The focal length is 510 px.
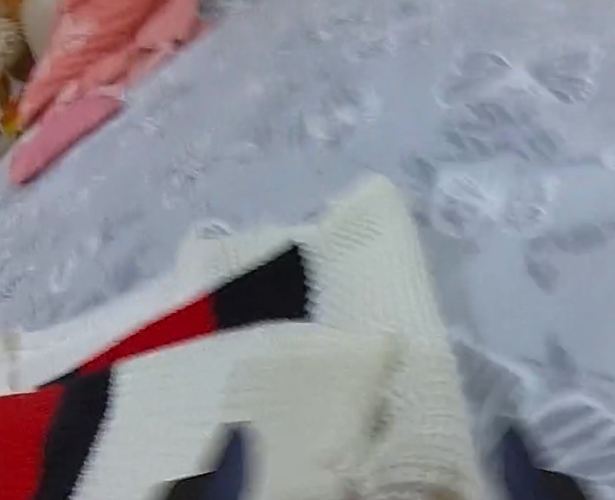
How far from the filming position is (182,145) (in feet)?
1.840

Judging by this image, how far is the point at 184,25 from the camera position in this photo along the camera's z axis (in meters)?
1.058

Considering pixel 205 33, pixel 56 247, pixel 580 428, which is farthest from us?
pixel 205 33

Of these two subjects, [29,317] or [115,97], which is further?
[115,97]

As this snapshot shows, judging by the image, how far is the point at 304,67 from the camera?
1.920ft

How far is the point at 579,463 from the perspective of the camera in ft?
0.504

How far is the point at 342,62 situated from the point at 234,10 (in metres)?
0.705

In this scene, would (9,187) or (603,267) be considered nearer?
(603,267)

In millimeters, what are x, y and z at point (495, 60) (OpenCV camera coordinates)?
(162, -175, 416)

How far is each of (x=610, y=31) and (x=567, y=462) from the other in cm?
41.5

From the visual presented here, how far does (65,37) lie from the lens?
1.173 m

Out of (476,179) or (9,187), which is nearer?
(476,179)

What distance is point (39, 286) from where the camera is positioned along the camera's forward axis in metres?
0.470

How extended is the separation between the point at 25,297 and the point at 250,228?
282mm

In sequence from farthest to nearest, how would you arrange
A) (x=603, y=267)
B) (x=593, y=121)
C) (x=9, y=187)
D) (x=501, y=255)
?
(x=9, y=187), (x=593, y=121), (x=501, y=255), (x=603, y=267)

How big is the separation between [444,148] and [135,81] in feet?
2.751

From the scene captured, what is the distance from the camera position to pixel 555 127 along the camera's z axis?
30.7 centimetres

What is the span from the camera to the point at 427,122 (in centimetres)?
37.3

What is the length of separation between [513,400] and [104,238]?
0.408 metres

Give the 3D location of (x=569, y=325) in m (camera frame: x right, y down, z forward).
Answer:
(0.113, 0.031, 0.198)

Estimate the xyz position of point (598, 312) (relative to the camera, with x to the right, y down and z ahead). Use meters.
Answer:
(0.126, 0.025, 0.195)

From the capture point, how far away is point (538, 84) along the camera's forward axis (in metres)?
0.358

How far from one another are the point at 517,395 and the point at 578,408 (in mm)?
26
